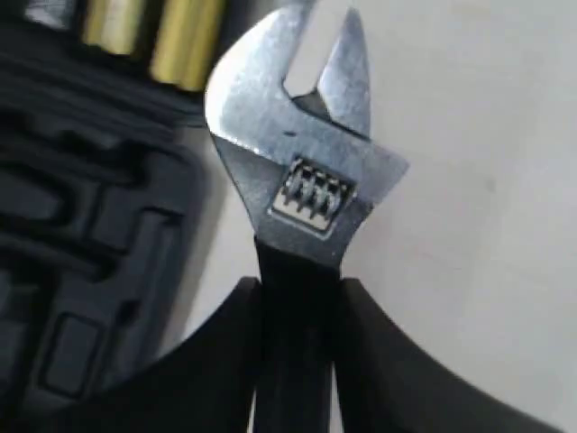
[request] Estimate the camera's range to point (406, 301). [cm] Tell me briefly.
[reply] Relative to the camera, point (406, 301) sits at a depth of 20.5cm.
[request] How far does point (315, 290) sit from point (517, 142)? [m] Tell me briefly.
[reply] The straight-line distance between point (517, 142) and point (315, 290) is 0.137m.
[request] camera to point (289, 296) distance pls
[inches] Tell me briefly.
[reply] Looking through the camera, point (289, 296) is about 4.4in away.
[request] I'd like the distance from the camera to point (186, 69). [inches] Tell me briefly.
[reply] The camera is separated from point (186, 69) by 6.8in.
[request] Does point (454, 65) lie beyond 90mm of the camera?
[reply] Yes
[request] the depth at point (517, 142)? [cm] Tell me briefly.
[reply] Point (517, 142) appears at a camera distance of 19.9cm.
